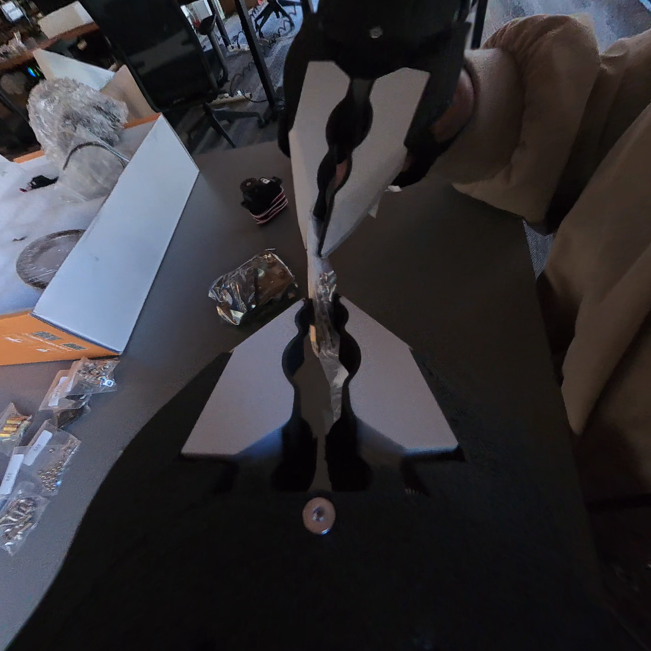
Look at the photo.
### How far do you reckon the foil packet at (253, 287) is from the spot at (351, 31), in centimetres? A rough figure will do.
~18 centimetres

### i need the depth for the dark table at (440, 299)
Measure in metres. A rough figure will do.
~0.24 metres

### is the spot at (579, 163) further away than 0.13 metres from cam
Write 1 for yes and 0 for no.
1

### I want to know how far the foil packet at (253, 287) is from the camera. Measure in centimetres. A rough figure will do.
~26 centimetres

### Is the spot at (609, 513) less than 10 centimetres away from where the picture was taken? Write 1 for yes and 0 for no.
0

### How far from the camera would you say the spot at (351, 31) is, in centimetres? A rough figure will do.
~14 centimetres

